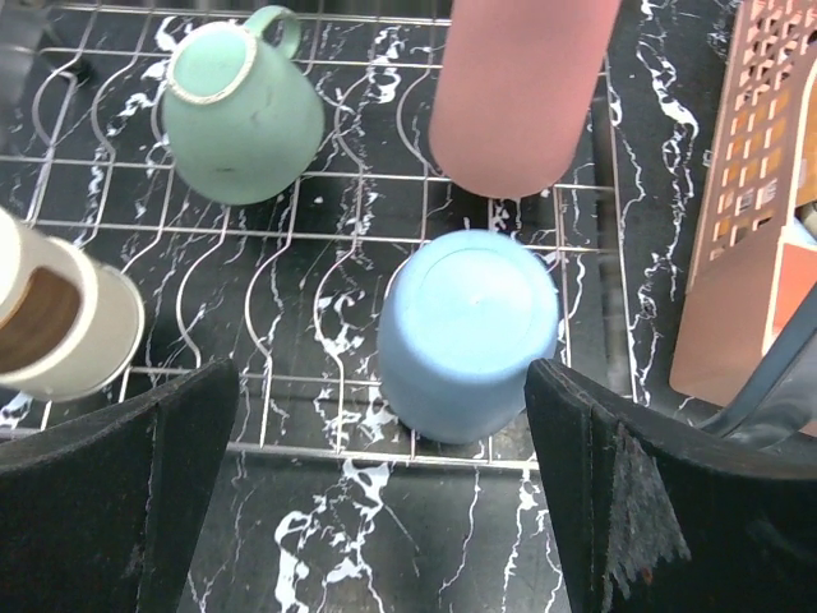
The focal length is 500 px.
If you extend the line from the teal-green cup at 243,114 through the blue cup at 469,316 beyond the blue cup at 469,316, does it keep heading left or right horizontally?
Right
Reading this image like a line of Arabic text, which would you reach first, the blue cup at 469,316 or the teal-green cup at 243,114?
The blue cup
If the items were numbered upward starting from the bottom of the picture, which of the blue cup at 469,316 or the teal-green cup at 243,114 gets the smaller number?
The blue cup
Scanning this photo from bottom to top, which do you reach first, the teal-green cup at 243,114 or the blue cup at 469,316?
The blue cup
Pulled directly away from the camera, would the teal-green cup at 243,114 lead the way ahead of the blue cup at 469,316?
Yes
